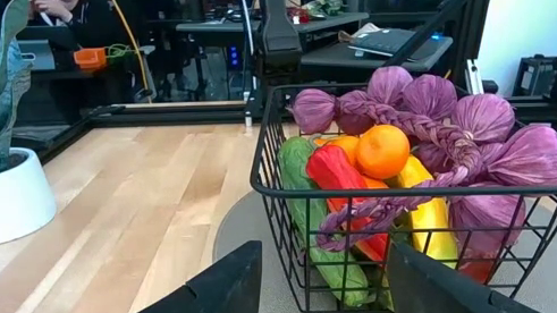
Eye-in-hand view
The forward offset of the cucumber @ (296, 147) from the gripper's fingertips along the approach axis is 21.6 cm.
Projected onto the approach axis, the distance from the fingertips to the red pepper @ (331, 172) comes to 17.0 cm.
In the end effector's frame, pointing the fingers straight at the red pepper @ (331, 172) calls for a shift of 1.8 cm right and 2.3 cm down.
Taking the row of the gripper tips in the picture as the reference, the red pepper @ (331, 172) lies above it.
